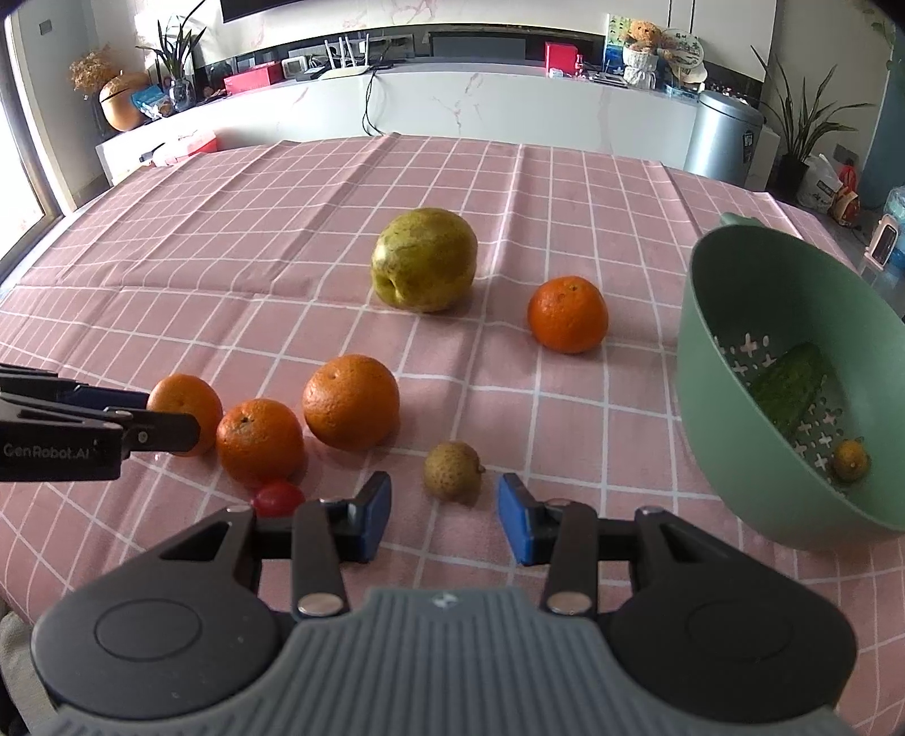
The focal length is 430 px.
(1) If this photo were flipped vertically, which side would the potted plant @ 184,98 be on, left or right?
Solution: left
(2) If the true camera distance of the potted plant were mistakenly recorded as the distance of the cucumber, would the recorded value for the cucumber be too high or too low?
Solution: too high
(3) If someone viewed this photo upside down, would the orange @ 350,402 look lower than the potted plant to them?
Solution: no
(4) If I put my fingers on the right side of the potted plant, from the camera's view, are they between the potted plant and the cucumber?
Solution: yes
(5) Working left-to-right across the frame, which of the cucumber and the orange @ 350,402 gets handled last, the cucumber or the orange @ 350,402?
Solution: the cucumber
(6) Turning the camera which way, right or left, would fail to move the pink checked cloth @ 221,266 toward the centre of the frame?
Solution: right
